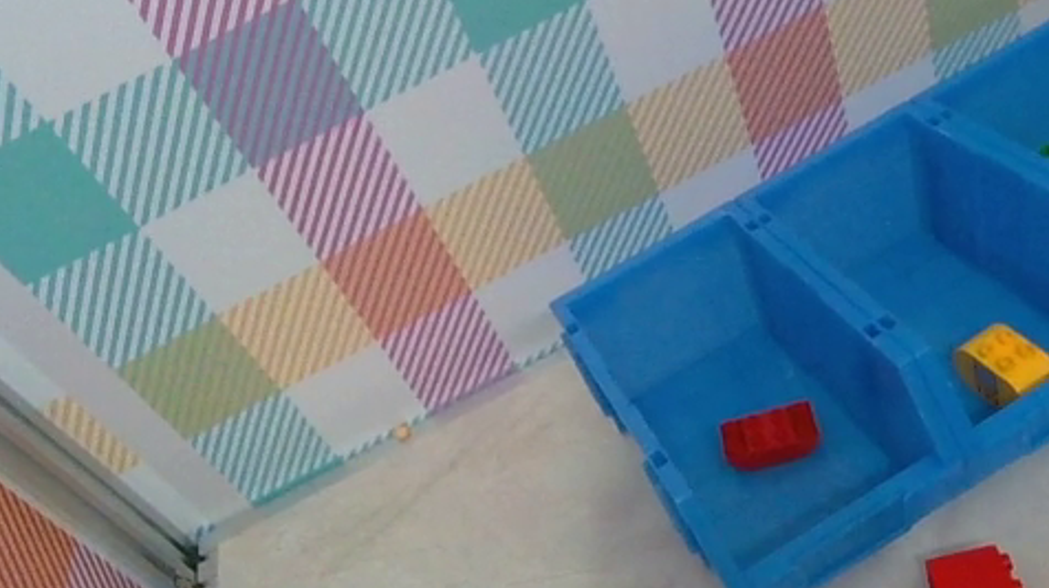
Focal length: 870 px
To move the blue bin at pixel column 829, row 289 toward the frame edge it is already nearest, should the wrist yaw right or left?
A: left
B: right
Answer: A: left
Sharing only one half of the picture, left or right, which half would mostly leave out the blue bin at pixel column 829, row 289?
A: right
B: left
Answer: B: left
